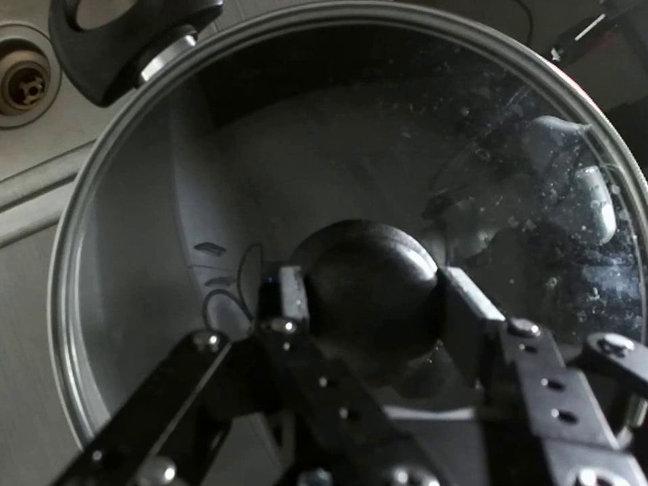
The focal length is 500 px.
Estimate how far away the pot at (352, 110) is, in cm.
21.3
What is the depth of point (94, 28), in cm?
24.8
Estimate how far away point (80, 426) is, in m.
0.21
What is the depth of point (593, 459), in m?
0.08
